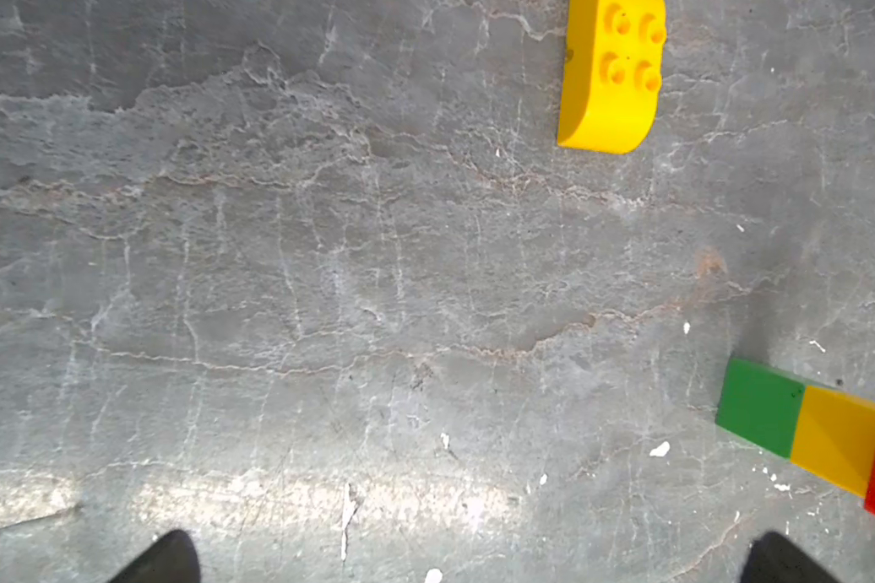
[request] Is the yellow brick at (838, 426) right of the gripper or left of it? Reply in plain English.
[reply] With respect to the fingers, the yellow brick at (838, 426) is located on the right.
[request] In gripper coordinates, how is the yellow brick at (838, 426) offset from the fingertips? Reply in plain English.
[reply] The fingertips will meet the yellow brick at (838, 426) after a gripper-frame move of 5.6 in to the right, 3.0 in down and 4.0 in forward.
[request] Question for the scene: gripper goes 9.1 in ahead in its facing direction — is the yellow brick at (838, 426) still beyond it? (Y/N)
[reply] N.
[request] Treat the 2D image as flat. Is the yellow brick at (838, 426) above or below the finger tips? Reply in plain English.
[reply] In the 2D image, the yellow brick at (838, 426) is above the finger tips.
